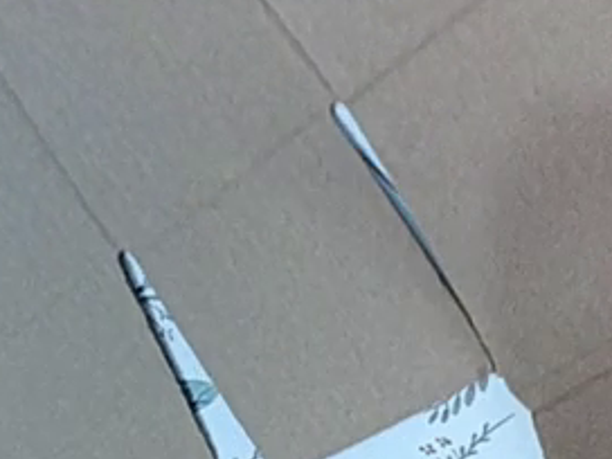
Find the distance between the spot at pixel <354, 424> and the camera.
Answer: In camera coordinates, the spot at pixel <354, 424> has a depth of 0.156 metres.
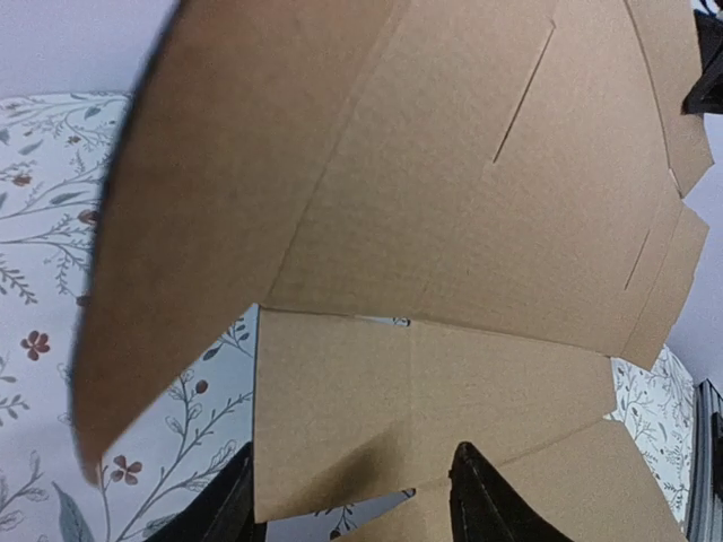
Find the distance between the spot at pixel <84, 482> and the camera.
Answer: In camera coordinates, the spot at pixel <84, 482> has a depth of 0.114 metres.
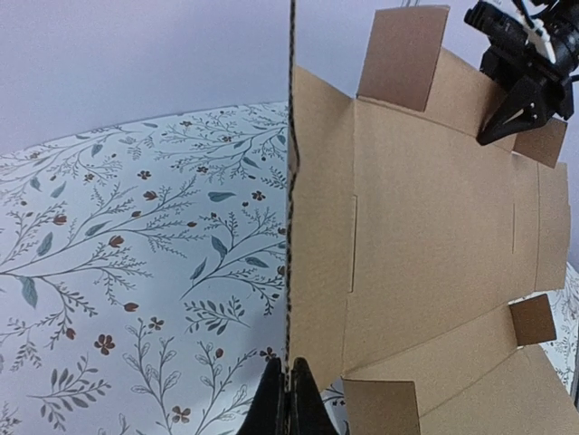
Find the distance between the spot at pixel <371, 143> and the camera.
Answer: In camera coordinates, the spot at pixel <371, 143> has a depth of 0.191 metres.
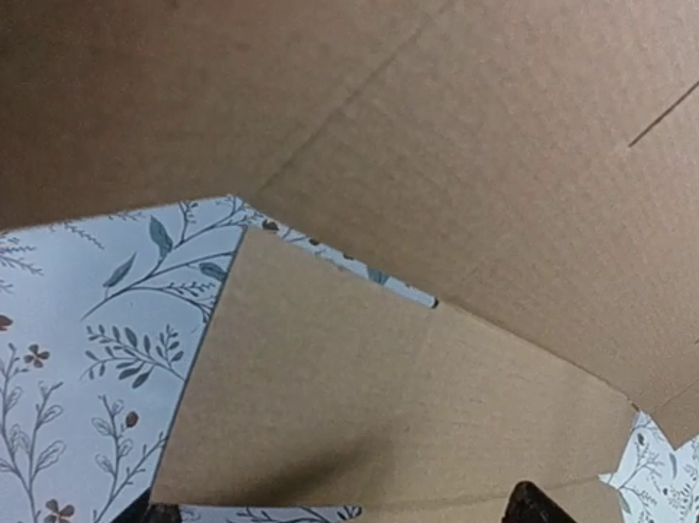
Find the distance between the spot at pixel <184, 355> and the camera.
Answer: In camera coordinates, the spot at pixel <184, 355> has a depth of 0.240 metres.
